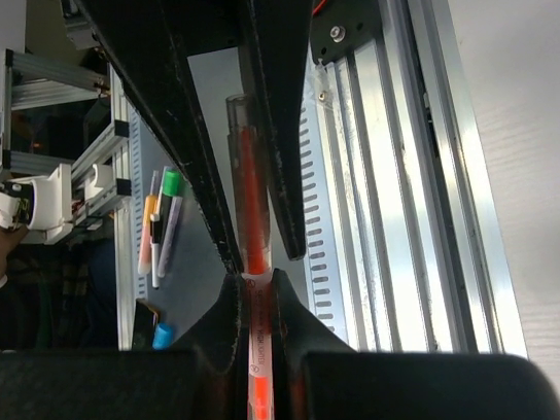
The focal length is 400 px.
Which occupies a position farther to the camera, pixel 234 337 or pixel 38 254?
pixel 38 254

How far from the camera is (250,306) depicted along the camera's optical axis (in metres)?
0.12

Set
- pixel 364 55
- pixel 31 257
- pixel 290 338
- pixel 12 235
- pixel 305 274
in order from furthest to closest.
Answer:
pixel 31 257 → pixel 12 235 → pixel 305 274 → pixel 364 55 → pixel 290 338

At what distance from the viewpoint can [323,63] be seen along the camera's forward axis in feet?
1.23

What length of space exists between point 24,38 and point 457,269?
7.971ft

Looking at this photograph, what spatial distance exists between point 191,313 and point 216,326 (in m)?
0.45

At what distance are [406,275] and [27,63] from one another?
225.7 cm

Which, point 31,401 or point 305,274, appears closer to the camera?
point 31,401

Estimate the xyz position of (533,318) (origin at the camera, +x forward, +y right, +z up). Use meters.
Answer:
(0.246, 0.154, -0.066)

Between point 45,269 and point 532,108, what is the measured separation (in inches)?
39.96

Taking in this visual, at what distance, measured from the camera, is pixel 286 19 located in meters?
0.09

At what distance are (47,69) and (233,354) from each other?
2.36m

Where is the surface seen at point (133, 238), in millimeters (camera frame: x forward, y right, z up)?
(658, -243, -47)

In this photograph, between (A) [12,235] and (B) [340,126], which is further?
(A) [12,235]

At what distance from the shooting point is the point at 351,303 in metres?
0.34

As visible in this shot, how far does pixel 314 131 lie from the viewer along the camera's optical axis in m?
0.38

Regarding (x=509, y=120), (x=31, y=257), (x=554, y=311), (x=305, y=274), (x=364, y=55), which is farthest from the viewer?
(x=31, y=257)

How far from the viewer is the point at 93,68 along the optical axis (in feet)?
7.64

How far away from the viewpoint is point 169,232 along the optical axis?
546mm

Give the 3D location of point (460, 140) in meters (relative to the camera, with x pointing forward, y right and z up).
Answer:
(0.287, 0.127, 0.049)

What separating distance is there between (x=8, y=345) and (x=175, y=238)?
0.60 meters

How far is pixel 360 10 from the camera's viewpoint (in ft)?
1.12

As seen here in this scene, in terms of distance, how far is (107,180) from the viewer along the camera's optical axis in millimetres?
753
